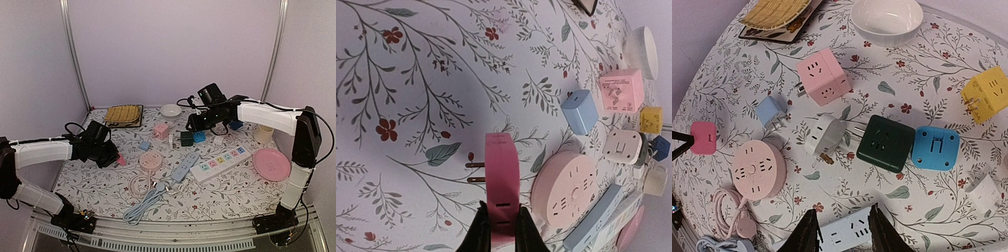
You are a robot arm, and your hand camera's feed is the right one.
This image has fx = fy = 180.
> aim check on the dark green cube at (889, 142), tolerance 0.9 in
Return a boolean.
false
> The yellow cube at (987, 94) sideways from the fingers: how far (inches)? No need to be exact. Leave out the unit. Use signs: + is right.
+7
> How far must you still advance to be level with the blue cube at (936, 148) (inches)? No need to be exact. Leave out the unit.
5
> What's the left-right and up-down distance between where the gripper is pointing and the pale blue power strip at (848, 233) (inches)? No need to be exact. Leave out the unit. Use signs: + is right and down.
(+0, +5)
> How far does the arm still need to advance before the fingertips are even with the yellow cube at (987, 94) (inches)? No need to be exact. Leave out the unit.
4
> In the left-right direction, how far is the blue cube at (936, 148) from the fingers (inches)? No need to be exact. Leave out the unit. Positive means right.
+5
